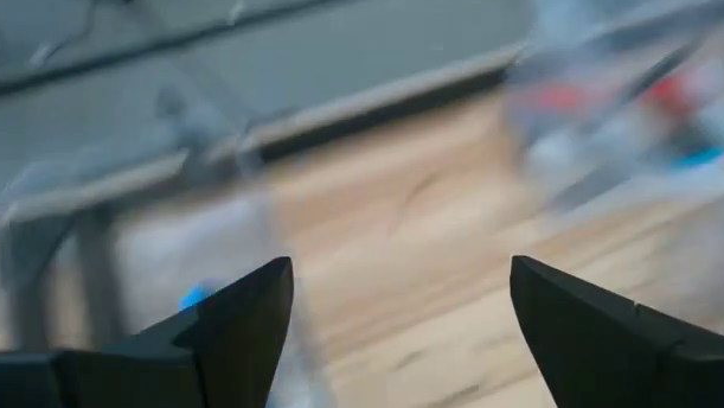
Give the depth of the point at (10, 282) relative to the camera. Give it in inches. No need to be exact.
12 inches.

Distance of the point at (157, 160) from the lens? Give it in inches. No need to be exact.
13 inches.

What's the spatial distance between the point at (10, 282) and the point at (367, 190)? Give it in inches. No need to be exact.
12 inches.

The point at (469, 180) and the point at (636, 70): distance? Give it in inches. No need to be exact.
9 inches.

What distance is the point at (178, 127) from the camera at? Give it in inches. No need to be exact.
14 inches.

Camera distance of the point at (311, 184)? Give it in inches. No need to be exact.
14 inches.

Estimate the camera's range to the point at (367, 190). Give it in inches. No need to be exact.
14 inches.

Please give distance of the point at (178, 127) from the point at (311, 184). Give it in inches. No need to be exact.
5 inches.

